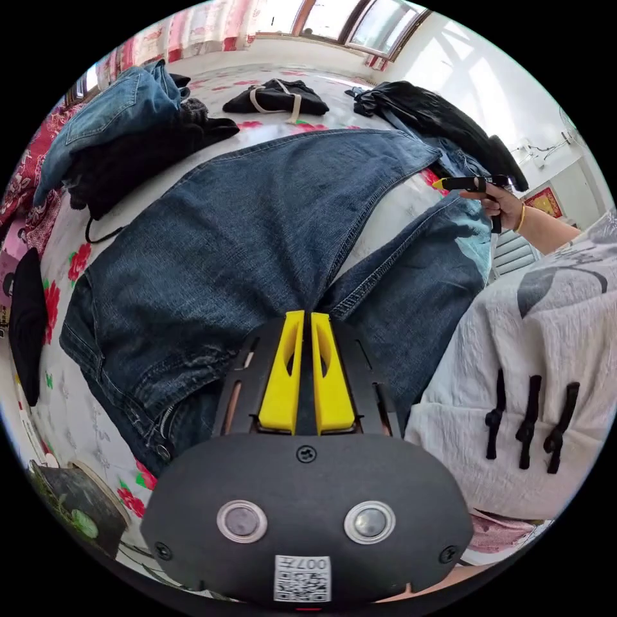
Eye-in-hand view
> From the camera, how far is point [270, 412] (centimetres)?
6.3 cm
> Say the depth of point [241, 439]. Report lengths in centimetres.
4.8 cm
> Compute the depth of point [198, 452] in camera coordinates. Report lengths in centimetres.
4.2 cm
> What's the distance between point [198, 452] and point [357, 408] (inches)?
2.4 in
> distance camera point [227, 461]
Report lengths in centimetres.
4.2 cm
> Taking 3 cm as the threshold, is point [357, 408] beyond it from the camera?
yep
